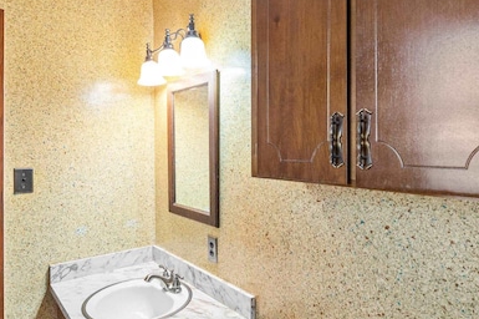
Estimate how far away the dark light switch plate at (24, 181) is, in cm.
165.4
